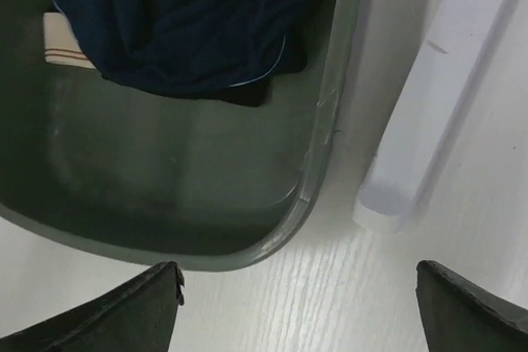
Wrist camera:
If arms enter from the left and right edges of the photo and the nearer arm always does the grasp, should the left arm take the fabric near (180, 42)?
yes

Suppose a toy car drives from the beige cloth near (63, 52) straight to the photo's right side. Does it have to cross the middle of the photo?
yes

For the slowest grab of the beige cloth near (63, 52), should the gripper parked at the right or left edge of the picture be used?
right

If something struck the fabric near (180, 42) on its right as seen in the photo, would the fabric near (180, 42) move toward the edge or the middle of the frame?
the edge

